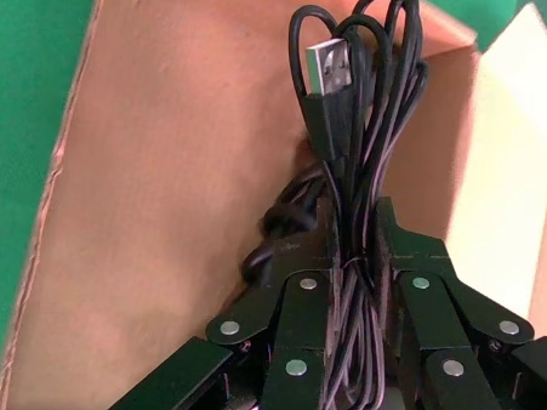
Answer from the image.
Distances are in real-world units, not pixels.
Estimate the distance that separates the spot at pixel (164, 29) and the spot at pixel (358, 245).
14.1 centimeters.

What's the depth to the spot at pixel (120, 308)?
22.5 centimeters.

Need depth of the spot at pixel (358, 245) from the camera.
14.2 centimeters.

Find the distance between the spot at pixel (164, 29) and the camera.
23.1 centimeters.

